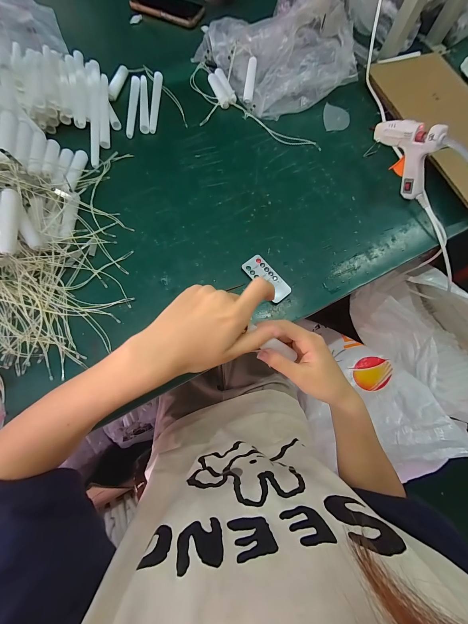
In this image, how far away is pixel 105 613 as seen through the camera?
0.572 ft

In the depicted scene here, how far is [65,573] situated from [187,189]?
0.497 metres

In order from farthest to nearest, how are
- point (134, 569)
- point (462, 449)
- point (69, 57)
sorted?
1. point (69, 57)
2. point (462, 449)
3. point (134, 569)

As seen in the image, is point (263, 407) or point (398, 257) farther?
point (263, 407)

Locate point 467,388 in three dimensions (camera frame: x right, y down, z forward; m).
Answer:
(0.597, 0.197, 0.638)

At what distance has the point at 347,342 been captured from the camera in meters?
0.676

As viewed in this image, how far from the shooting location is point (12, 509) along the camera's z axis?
0.195 metres

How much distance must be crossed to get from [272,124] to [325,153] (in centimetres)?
12.3

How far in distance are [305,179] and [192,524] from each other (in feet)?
1.780

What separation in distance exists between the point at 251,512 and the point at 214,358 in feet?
0.545

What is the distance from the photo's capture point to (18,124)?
394 mm

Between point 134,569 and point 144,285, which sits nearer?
point 134,569

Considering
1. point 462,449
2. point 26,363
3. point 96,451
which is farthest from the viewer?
point 96,451

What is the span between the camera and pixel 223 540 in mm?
218

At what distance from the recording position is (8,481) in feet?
0.707

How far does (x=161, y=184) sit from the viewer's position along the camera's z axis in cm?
45.2

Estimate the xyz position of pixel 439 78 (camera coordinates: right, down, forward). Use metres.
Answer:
(0.428, -0.488, 0.520)

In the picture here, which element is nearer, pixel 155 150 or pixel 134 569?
pixel 134 569

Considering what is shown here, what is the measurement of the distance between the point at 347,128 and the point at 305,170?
0.518ft

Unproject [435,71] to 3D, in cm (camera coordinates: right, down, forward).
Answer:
(42.1, -50.0, 51.8)

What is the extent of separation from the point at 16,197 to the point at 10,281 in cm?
11.8

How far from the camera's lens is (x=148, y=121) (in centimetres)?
49.6

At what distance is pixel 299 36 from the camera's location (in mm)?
510
